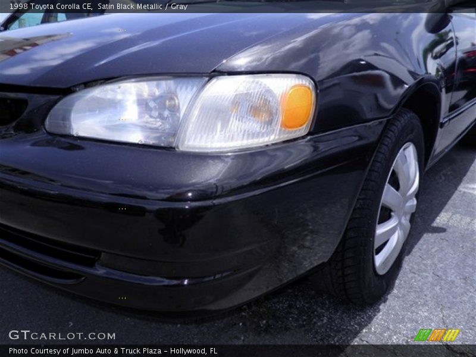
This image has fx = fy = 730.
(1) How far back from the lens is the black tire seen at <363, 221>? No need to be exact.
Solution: 73 in
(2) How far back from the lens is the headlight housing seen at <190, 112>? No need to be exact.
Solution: 65 in
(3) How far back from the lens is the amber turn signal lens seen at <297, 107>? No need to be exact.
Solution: 66 in
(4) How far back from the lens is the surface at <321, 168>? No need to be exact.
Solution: 66 in
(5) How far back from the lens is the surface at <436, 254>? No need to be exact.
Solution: 94 in
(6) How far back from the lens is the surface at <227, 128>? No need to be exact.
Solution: 64 in
